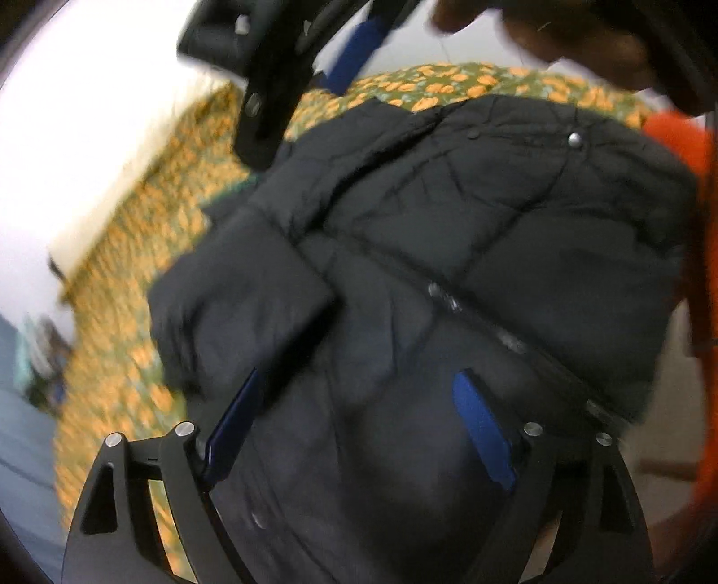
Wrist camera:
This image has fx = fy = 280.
distance camera the spot at <543, 132>
Answer:
0.173 metres
Could you work out the distance between the spot at <335, 522> and the spot at <220, 115>?
Answer:
1.701 metres
What is the Euclidean distance between the spot at <543, 132> and the spot at <539, 221>?
Answer:
0.123 metres
Say the depth of the spot at <141, 203>.
Answer:
1.052 metres
I'd like to know the distance between the spot at <141, 203> and the spot at <258, 483>.
Answer:
1.501 metres
Tell me whether the spot at <542, 314> is closer to the camera than the spot at <220, 115>.
Answer:
yes
The spot at <539, 221> is how far from the camera?
Answer:
0.135 metres
